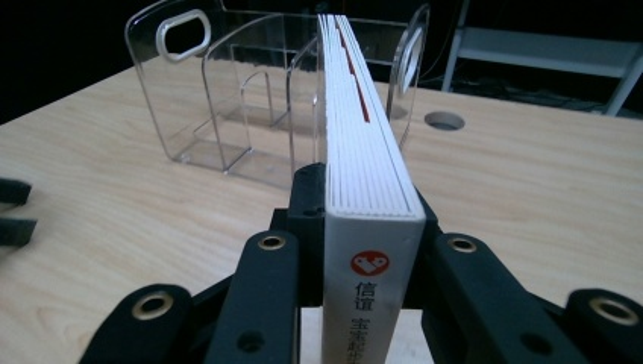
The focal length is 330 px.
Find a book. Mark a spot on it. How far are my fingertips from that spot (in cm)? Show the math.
Where the fingertips would meet: pixel (347, 201), depth ≈ 11.2 cm
Book: pixel (367, 166), depth ≈ 7.9 cm
Ahead = object depth − fingertip depth = 7.9 − 11.2 = -3.3 cm
Right of the fingertips ≈ 0.2 cm
Down from the fingertips ≈ -1.0 cm
Total distance = √(ahead² + right² + down²) = √((-3.3)² + 0.2² + (-1.0)²) = 3.5 cm
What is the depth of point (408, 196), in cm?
7.1
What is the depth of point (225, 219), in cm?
29.7
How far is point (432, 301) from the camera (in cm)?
7.5
